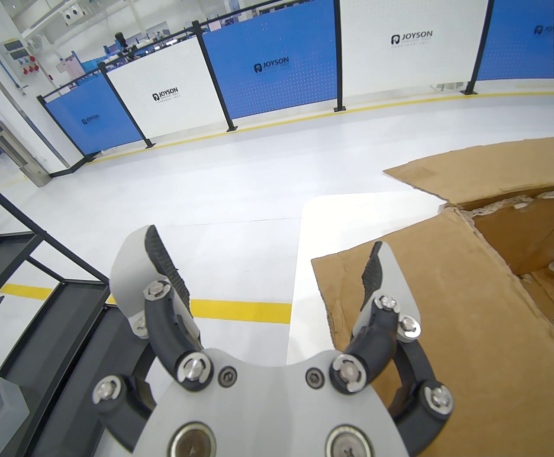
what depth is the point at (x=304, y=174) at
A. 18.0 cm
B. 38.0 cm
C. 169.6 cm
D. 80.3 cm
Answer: C.
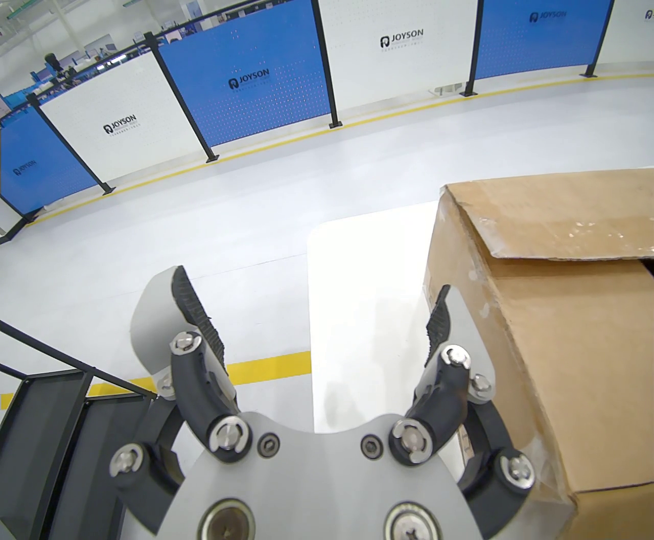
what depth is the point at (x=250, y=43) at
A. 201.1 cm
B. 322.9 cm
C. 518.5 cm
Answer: A.
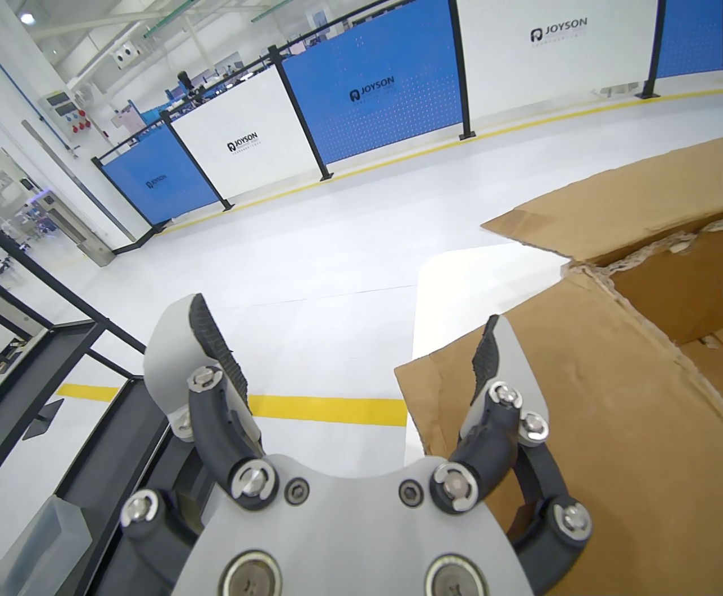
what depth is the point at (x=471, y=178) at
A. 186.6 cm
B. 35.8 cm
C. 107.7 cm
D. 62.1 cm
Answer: A.
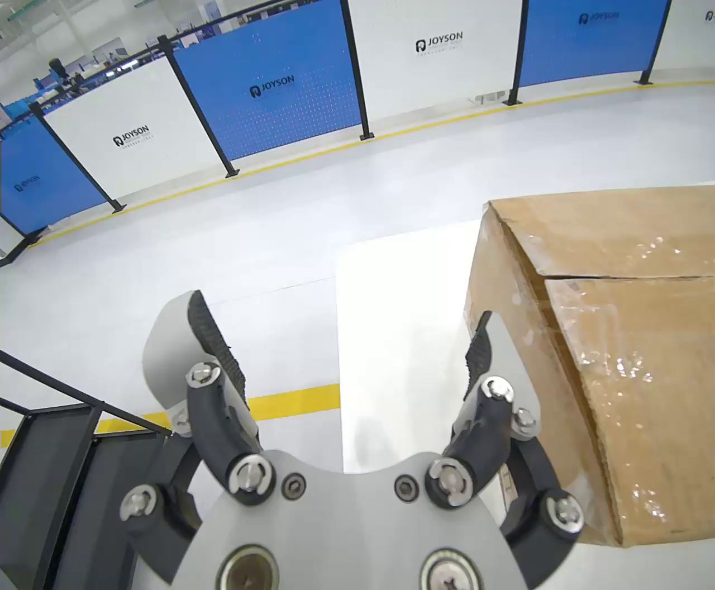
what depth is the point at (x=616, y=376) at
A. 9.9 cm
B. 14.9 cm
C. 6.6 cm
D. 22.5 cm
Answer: A.
